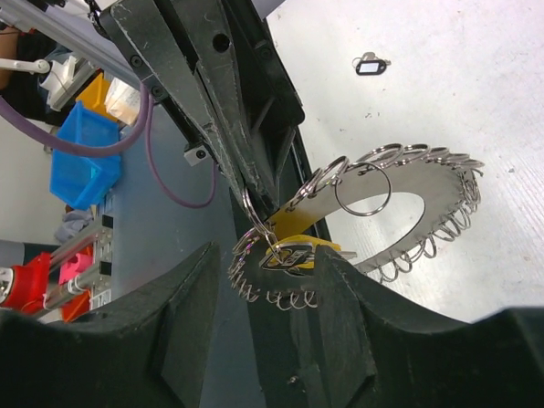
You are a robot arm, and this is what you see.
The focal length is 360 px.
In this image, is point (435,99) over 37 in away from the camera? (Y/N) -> N
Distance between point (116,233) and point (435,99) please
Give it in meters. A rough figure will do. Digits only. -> 0.72
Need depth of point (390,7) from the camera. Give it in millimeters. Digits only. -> 547
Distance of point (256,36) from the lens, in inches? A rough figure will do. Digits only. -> 8
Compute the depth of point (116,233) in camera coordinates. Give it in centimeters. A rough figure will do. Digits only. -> 84
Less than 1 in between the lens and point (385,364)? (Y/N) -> N
